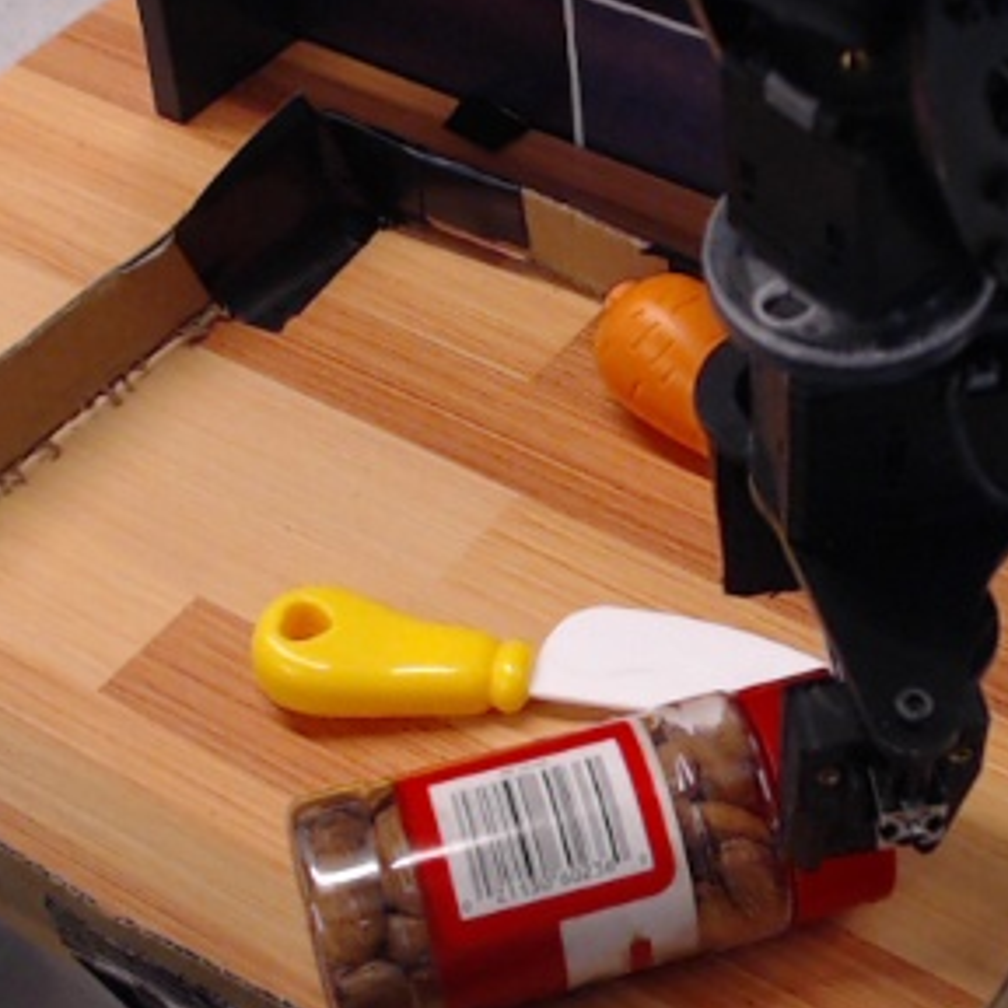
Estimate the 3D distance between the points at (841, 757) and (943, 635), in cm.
2.4
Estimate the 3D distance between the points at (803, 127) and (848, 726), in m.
0.09
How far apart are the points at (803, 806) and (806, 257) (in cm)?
9.0
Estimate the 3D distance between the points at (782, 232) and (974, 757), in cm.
8.8
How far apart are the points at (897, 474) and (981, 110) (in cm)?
7.2
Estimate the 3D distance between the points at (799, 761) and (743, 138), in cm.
9.5
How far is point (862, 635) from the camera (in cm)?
30.1
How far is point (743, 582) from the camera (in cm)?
38.4
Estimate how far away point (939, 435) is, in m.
0.30
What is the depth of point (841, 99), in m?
0.25
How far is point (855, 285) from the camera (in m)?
0.27
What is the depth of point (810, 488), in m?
0.30
